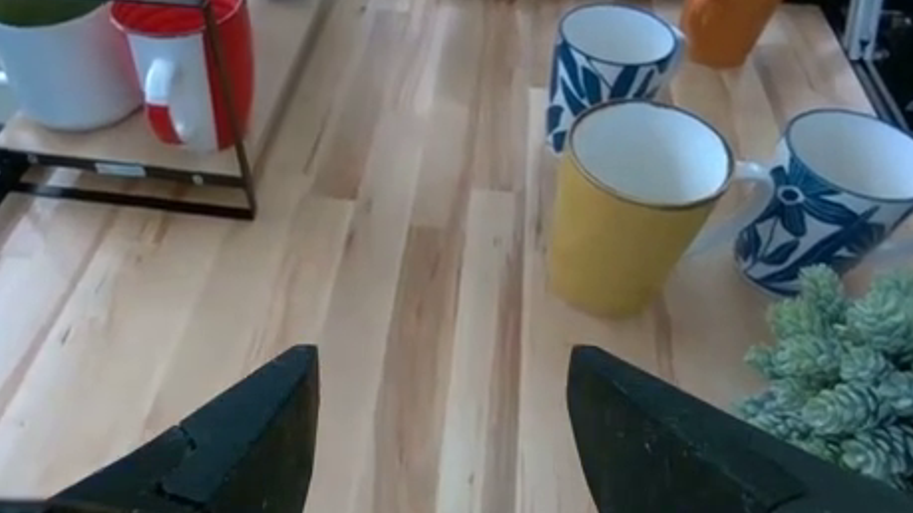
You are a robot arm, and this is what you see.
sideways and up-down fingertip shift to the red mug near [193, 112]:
0.141 meters left and 0.005 meters up
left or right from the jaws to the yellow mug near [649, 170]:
right
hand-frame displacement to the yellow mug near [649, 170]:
0.150 meters right, 0.028 meters down and 0.307 meters forward
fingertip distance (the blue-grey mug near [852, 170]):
0.421 meters
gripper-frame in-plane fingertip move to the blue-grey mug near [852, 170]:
0.283 meters right and 0.028 meters down
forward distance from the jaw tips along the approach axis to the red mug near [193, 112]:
0.328 meters
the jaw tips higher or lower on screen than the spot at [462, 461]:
higher
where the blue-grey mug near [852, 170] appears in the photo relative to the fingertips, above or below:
above
